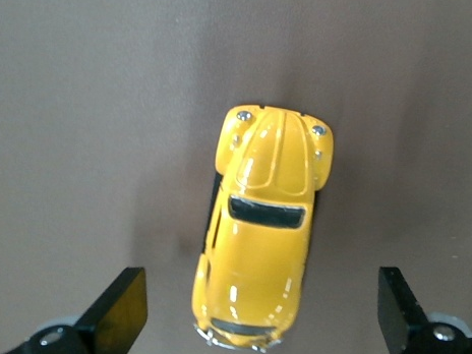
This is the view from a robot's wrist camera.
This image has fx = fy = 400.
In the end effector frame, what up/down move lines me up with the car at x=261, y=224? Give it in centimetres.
Moving 2.6 cm up aligns it.
